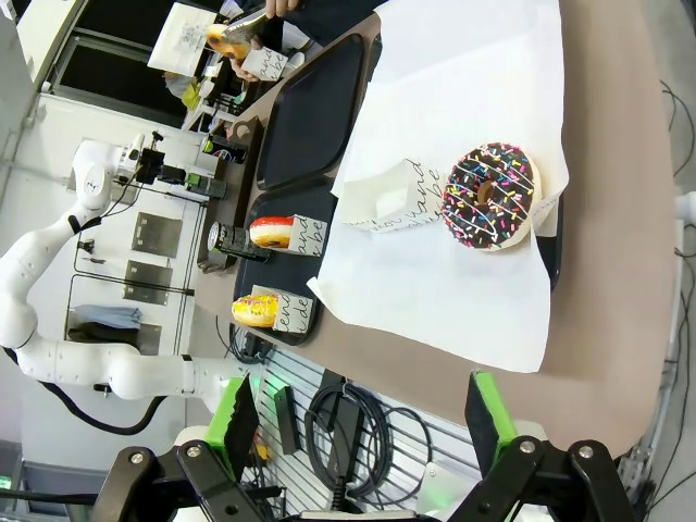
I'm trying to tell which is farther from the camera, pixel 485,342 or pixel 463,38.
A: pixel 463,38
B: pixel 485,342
A
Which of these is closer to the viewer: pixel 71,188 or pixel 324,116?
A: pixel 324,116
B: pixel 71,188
A
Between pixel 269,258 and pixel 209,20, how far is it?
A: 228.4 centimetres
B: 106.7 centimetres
A
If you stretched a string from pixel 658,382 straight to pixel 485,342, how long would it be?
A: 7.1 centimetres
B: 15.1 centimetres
B
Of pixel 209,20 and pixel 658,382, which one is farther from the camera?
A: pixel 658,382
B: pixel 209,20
B
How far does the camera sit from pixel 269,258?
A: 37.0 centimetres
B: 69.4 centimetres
B
